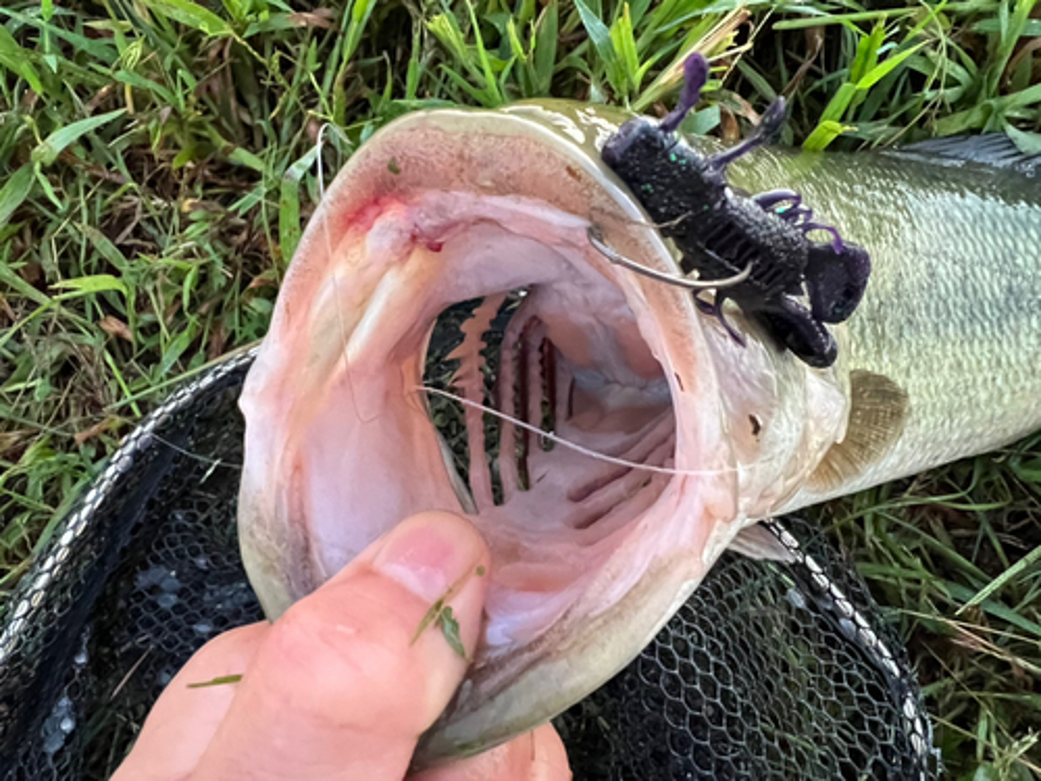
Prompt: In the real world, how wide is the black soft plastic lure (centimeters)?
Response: 2.6

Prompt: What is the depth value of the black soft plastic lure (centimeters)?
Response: 22.2

